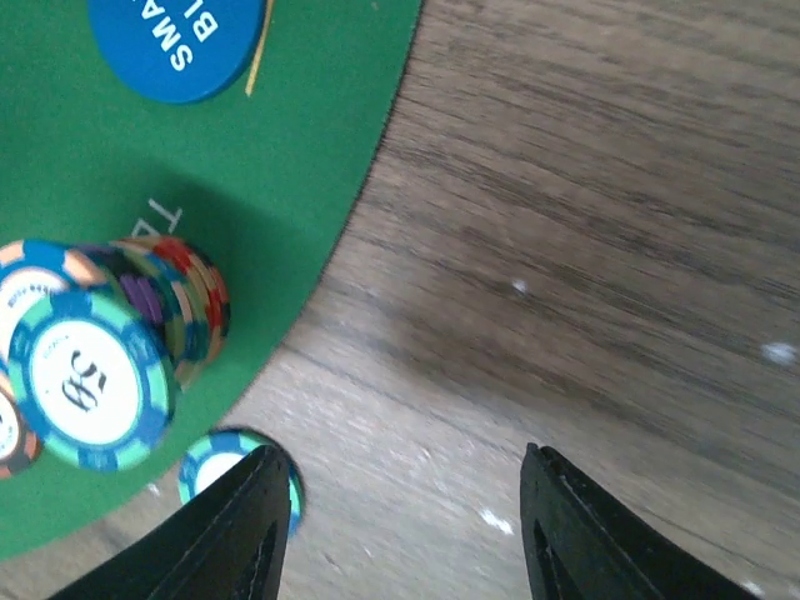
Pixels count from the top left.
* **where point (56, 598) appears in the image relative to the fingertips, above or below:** below
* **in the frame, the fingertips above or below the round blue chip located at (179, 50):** below
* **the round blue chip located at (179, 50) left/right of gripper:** left
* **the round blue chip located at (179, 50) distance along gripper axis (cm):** 6.4
